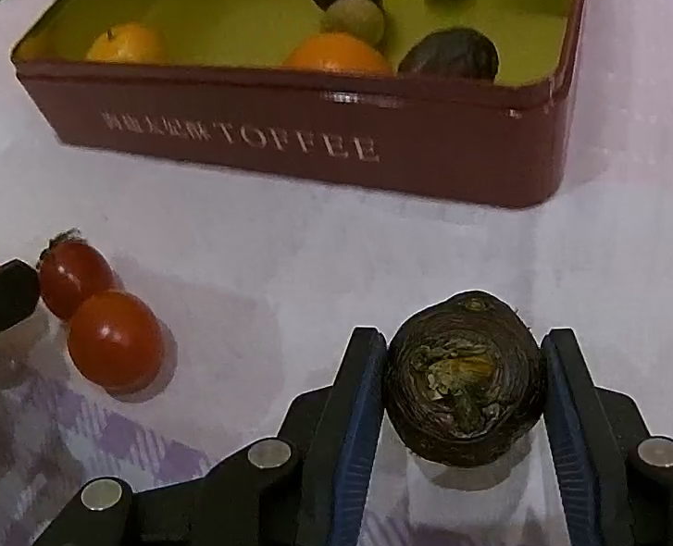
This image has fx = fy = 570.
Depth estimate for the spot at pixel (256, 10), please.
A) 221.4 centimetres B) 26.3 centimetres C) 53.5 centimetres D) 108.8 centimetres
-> B
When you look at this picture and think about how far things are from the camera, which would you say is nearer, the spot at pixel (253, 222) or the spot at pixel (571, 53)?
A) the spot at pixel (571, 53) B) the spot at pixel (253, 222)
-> A
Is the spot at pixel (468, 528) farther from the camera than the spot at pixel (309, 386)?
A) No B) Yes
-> A
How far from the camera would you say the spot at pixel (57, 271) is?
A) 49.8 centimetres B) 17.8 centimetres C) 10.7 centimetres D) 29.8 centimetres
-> B
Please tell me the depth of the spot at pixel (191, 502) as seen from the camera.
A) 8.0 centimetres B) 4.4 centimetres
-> A
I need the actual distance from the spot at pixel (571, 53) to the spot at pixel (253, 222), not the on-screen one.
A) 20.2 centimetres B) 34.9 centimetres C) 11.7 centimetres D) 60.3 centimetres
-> C
